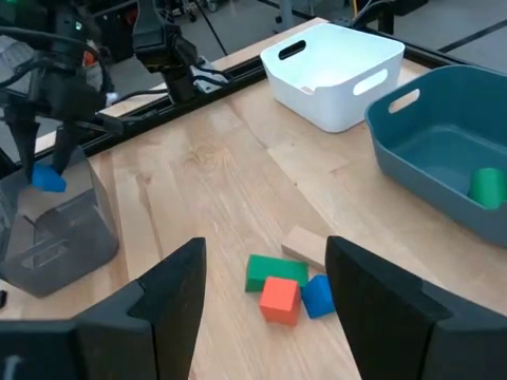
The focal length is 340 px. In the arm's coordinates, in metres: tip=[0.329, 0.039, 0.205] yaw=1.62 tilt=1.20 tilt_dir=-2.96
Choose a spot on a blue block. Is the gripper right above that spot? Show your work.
Blue block: pixel (316, 295)
Where the gripper would land: below the picture
Offset right in the picture ~ 0.001 m
Offset up in the picture ~ 0.095 m
Picture right, in the arm's axes = (cos(yaw), sin(yaw)) = (cos(1.62), sin(1.62)) = (-0.049, 0.999)
Picture up, in the arm's axes = (-sin(yaw), cos(yaw)) = (-0.999, -0.049)
Move = offset right * picture right + offset up * picture up = 0.001 * (-0.049, 0.999) + 0.095 * (-0.999, -0.049) = (-0.095, -0.004) m
Goal = tip + move = (0.329, 0.039) + (-0.095, -0.004) = (0.234, 0.035) m
Distance to move = sqrt((-0.095)**2 + (-0.004)**2) = 0.095 m
Lined up (within 0.02 m)? 0.095 >= 0.02, so no
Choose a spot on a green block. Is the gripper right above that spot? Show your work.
Green block: pixel (264, 265)
Where the gripper would land: below the picture
Offset right in the picture ~ -0.043 m
Offset up in the picture ~ 0.133 m
Picture right, in the arm's axes = (cos(yaw), sin(yaw)) = (cos(1.62), sin(1.62)) = (-0.049, 0.999)
Picture up, in the arm's axes = (-sin(yaw), cos(yaw)) = (-0.999, -0.049)
Move = offset right * picture right + offset up * picture up = -0.043 * (-0.049, 0.999) + 0.133 * (-0.999, -0.049) = (-0.131, -0.049) m
Goal = tip + move = (0.329, 0.039) + (-0.131, -0.049) = (0.198, -0.010) m
Distance to move = sqrt((-0.131)**2 + (-0.049)**2) = 0.140 m
Lined up (within 0.02 m)? 0.140 >= 0.02, so no
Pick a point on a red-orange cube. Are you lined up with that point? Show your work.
Red-orange cube: pixel (280, 297)
Where the gripper would land: below the picture
Offset right in the picture ~ -0.030 m
Offset up in the picture ~ 0.091 m
Picture right, in the arm's axes = (cos(yaw), sin(yaw)) = (cos(1.62), sin(1.62)) = (-0.049, 0.999)
Picture up, in the arm's axes = (-sin(yaw), cos(yaw)) = (-0.999, -0.049)
Move = offset right * picture right + offset up * picture up = -0.030 * (-0.049, 0.999) + 0.091 * (-0.999, -0.049) = (-0.089, -0.034) m
Goal = tip + move = (0.329, 0.039) + (-0.089, -0.034) = (0.240, 0.005) m
Distance to move = sqrt((-0.089)**2 + (-0.034)**2) = 0.095 m
Lined up (within 0.02 m)? 0.095 >= 0.02, so no
